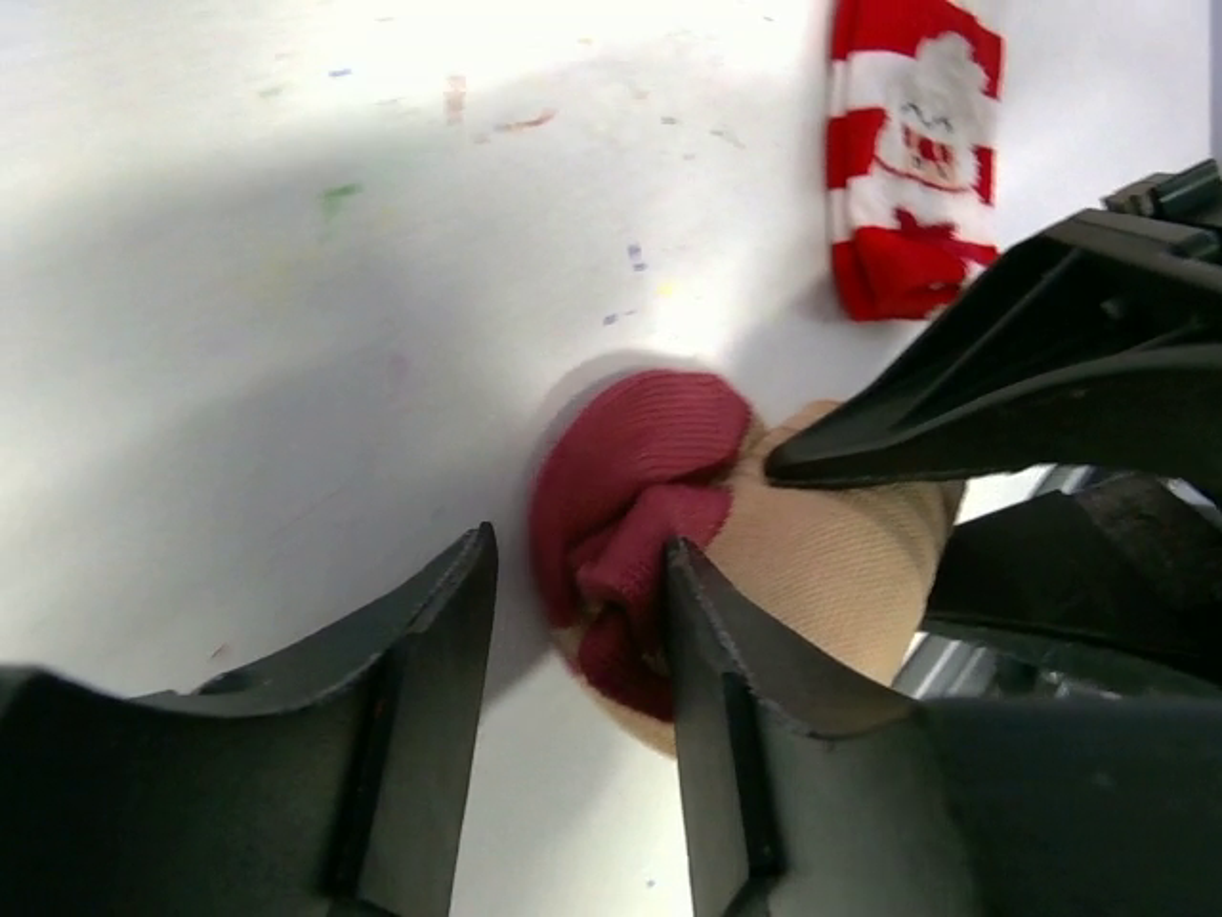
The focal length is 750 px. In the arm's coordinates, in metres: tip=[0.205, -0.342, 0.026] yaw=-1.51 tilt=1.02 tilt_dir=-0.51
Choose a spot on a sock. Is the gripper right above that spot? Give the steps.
Sock: pixel (659, 463)
Where the gripper would land: (578, 551)
Gap right in the image ≈ 0.023 m
Gap up in the image ≈ 0.017 m
Image right, in the arm's axes = (cos(yaw), sin(yaw)) = (cos(-1.51), sin(-1.51)) = (0.061, -0.998)
Image up, in the arm's axes = (-sin(yaw), cos(yaw)) = (0.998, 0.061)
Move = gap right × image right + gap up × image up = 0.023 × (0.061, -0.998) + 0.017 × (0.998, 0.061) = (0.018, -0.022) m
Goal = tip + move = (0.205, -0.342) + (0.018, -0.022) = (0.223, -0.364) m
Length of the move = √(0.018² + (-0.022)²) = 0.028 m
Lined up (within 0.02 m)? 0.028 ≥ 0.02, so no
